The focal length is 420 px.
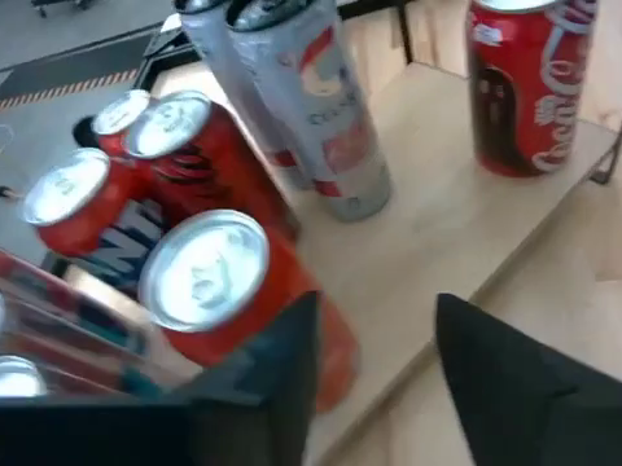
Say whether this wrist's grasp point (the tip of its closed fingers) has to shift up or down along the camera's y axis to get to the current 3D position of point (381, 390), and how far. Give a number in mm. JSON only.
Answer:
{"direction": "down", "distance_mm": 71}

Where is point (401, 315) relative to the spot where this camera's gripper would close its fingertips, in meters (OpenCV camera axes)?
(0.039, 0.031, 0.151)

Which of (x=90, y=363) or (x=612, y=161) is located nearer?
(x=90, y=363)

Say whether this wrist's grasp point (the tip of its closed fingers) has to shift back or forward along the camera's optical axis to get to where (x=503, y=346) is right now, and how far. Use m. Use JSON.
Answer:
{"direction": "back", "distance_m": 0.036}

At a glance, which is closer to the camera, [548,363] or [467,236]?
[548,363]

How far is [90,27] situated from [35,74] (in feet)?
1.762

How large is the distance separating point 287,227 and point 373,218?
0.064 m

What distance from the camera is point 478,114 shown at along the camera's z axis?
0.255m

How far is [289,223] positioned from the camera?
310 mm

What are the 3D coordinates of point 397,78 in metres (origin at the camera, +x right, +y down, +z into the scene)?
(0.082, -0.146, 0.392)

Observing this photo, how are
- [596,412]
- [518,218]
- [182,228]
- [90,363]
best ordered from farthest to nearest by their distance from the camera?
[518,218] → [90,363] → [182,228] → [596,412]

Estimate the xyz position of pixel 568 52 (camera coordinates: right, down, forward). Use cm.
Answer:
(12.9, -9.1, 20.1)

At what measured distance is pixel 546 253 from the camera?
0.954 ft

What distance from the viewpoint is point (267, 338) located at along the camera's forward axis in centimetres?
7.8

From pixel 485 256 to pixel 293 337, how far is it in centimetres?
21.4

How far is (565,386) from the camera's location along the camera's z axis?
0.057 meters

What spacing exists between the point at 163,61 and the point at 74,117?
229.9 centimetres

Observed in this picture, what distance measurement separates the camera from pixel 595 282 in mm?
267

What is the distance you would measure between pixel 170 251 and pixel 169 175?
2.66 inches

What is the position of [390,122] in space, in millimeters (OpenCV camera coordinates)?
(70, -96, 361)

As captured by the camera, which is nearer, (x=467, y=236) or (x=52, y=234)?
(x=52, y=234)

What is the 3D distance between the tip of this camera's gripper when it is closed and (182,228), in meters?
0.108

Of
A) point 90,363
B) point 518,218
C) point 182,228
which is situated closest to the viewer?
point 182,228

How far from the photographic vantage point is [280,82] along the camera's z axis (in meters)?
0.216

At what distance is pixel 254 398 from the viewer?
56 millimetres

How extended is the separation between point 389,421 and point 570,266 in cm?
16.4

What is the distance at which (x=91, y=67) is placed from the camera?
2884 mm
